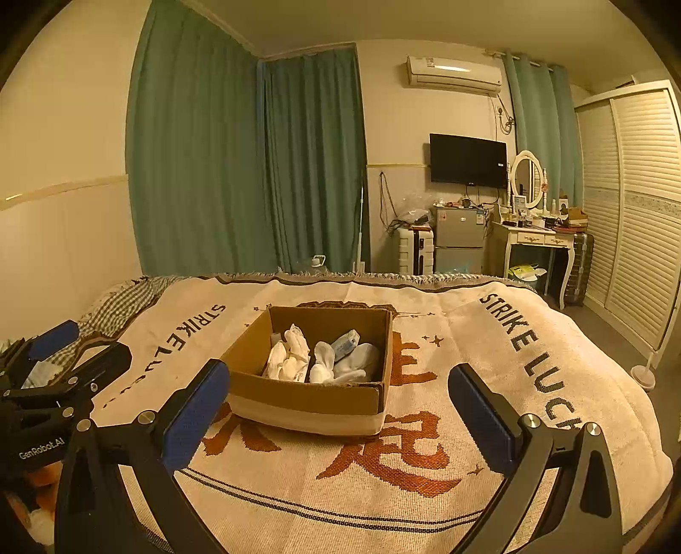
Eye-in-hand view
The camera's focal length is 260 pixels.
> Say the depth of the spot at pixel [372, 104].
It's about 188 cm away.
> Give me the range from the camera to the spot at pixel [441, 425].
Somewhere near 30 cm.
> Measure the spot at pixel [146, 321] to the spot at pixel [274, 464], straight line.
Somewhere around 48 cm.
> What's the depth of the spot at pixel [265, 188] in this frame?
Depth: 220 cm.
